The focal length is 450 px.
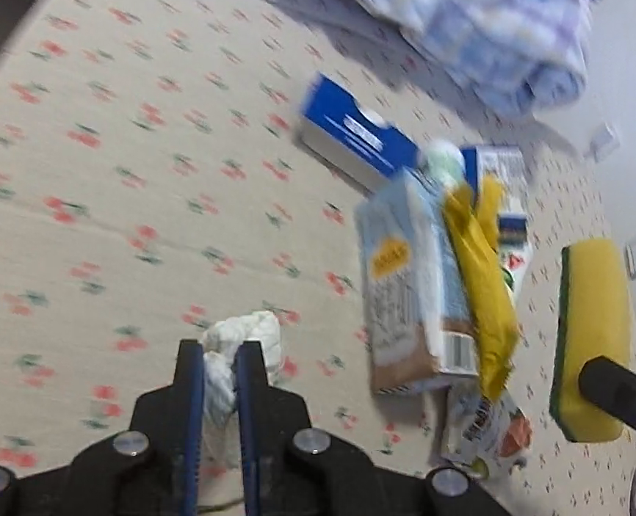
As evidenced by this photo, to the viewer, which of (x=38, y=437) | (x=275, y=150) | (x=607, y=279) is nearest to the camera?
(x=38, y=437)

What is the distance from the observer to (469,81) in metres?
0.432

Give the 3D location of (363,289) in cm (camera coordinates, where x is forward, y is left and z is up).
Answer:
(26.5, -2.7, -1.8)

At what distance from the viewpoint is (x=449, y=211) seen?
24.3 cm

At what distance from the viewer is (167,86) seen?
245mm

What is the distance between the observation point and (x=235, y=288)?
0.217m

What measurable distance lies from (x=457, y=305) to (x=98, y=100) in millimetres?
219

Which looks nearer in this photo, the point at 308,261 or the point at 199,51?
the point at 308,261

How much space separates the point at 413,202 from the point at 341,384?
0.106 metres

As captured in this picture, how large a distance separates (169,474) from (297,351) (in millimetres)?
153

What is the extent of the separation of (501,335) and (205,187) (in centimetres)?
17.8

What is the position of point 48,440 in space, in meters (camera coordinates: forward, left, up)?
(0.141, 0.100, -0.073)

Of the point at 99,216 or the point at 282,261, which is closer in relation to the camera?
the point at 99,216

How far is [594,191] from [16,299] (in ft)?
2.530

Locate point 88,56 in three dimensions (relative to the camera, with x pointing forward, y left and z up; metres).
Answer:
(0.221, 0.130, 0.119)

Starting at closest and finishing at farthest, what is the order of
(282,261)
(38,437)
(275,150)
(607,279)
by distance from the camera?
(38,437), (607,279), (282,261), (275,150)

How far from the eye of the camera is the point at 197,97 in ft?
0.833

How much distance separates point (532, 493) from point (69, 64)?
17.01 inches

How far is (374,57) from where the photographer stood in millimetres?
395

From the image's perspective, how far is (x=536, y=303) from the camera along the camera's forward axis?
15.00 inches

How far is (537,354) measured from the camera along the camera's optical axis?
35.3 cm

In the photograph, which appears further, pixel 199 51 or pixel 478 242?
pixel 199 51

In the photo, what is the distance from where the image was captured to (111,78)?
22.4 cm
